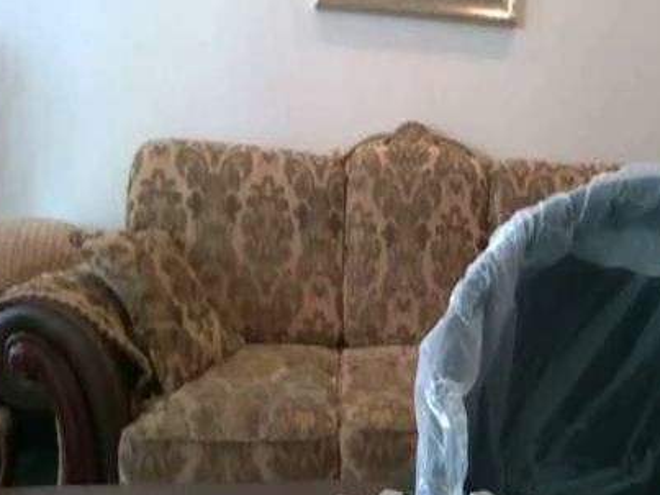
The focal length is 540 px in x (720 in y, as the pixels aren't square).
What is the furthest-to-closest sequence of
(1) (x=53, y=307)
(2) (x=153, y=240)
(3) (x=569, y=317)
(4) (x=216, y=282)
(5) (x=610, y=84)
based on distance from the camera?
(5) (x=610, y=84), (4) (x=216, y=282), (2) (x=153, y=240), (1) (x=53, y=307), (3) (x=569, y=317)

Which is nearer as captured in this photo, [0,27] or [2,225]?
[2,225]

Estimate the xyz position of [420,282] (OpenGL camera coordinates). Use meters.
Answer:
(0.329, -0.095, -1.910)

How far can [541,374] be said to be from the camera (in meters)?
0.29

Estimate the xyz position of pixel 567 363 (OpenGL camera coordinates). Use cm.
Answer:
(13.5, -4.9, -28.6)

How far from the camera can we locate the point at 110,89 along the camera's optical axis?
2235 mm

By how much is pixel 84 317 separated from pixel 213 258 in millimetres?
563

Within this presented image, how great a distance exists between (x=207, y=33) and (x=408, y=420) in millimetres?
1471

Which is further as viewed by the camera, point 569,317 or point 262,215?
point 262,215

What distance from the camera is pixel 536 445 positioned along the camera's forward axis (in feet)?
0.96

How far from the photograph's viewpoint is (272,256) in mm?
1920

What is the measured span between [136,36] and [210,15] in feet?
0.94

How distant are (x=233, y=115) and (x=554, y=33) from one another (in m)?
1.34

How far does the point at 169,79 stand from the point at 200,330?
92.8 cm

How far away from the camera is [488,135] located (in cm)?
221.4

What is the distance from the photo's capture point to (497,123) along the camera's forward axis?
2210 mm

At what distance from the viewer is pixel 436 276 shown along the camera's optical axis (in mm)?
1912

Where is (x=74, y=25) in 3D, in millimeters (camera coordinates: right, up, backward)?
(-953, 623, -2224)

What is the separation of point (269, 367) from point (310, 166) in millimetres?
608

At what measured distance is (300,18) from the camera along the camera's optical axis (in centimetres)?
221.0

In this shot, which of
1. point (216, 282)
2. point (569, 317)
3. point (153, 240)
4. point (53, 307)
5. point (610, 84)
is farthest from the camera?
point (610, 84)

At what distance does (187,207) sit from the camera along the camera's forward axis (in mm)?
1939

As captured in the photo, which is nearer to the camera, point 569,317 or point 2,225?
point 569,317
